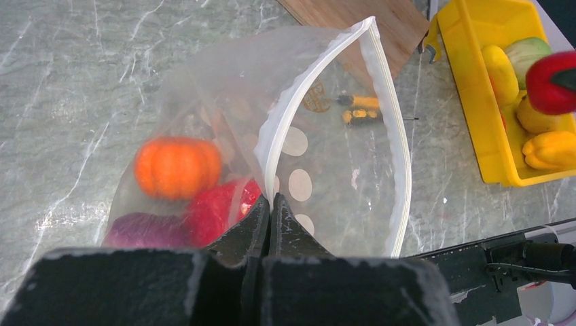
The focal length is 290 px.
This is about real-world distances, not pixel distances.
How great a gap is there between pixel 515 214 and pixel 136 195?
632 millimetres

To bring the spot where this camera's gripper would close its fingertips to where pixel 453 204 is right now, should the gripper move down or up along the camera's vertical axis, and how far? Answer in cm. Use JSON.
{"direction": "down", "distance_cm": 4.9}

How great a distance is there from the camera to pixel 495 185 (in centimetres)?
53.7

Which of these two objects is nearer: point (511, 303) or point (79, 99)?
point (79, 99)

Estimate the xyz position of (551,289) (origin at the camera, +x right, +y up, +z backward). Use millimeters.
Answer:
(479, -226, -527)

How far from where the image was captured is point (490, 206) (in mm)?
518

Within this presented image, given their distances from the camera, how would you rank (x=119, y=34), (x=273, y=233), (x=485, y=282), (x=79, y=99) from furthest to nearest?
(x=485, y=282)
(x=119, y=34)
(x=79, y=99)
(x=273, y=233)

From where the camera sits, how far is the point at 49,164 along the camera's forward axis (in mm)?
285

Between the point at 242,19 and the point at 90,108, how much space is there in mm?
226

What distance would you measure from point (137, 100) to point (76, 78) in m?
0.063

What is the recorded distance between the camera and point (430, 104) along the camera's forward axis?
1.692 ft

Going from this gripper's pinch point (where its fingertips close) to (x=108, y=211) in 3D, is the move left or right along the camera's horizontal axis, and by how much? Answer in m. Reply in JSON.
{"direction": "left", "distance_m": 0.176}

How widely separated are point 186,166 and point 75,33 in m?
0.214

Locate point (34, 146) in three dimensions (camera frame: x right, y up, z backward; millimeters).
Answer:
(-247, 18, -283)

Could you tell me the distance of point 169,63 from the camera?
13.88 inches

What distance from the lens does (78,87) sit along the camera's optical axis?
30.9 cm

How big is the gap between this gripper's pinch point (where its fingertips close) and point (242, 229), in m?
0.055

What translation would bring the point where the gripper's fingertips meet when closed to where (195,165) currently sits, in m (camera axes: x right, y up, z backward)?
(-0.076, 0.017, -0.113)

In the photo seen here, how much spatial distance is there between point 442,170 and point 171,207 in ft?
1.411

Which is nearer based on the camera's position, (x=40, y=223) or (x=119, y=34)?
(x=40, y=223)

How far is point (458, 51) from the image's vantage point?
0.534 meters

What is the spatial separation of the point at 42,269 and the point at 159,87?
348mm

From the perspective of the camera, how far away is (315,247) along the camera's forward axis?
0.267ft

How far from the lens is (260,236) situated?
91 millimetres

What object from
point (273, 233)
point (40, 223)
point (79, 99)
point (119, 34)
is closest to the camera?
point (273, 233)

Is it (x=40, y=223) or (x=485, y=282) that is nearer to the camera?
(x=40, y=223)

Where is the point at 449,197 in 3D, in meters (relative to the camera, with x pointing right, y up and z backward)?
(0.269, -0.054, -0.484)
